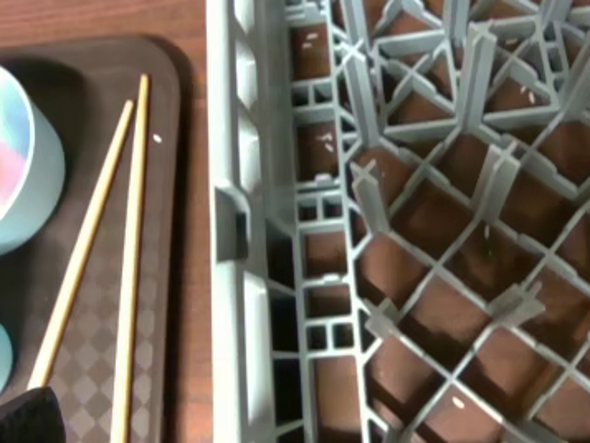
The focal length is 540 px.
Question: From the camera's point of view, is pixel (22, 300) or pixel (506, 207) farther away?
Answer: Pixel (22, 300)

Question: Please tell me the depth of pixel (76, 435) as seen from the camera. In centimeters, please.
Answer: Approx. 29.6 centimetres

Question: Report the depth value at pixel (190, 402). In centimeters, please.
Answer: Approx. 29.0 centimetres

